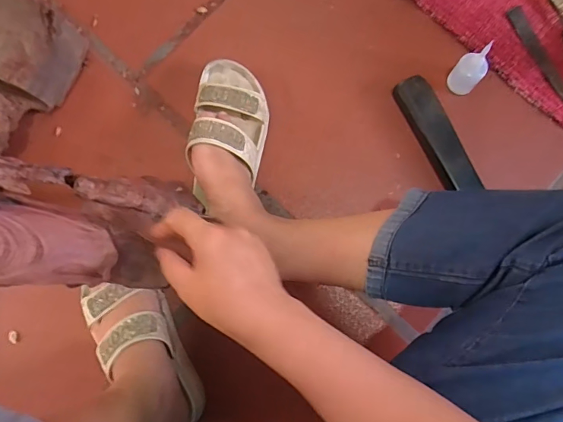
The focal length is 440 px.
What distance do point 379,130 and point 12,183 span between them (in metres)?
0.419

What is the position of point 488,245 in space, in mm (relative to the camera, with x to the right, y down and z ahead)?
(169, 28, 349)

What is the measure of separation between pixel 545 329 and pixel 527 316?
1.5 centimetres

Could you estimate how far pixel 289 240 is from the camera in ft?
1.479

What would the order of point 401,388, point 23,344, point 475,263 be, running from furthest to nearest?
point 23,344, point 475,263, point 401,388

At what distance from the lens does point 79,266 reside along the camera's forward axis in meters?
0.351

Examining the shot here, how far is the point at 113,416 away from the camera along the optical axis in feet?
1.271

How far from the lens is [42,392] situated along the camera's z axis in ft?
1.838

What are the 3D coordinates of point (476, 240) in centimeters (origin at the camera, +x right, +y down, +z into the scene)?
(16.3, 2.5, 35.7)

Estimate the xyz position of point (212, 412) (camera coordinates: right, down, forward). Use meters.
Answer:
(-0.086, 0.251, 0.550)

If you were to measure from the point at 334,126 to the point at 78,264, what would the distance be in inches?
14.08

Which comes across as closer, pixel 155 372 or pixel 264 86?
pixel 155 372

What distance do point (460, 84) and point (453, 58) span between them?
45 mm

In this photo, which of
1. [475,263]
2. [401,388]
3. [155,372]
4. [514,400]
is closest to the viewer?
[401,388]

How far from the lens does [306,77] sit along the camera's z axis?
1.896 feet

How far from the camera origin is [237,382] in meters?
0.558

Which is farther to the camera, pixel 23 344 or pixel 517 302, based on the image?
pixel 23 344

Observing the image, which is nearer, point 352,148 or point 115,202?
point 115,202

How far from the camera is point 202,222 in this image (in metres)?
0.337

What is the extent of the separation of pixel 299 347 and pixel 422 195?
212mm

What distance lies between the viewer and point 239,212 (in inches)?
18.50

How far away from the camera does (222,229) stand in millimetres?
337

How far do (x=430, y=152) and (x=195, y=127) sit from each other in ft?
0.954
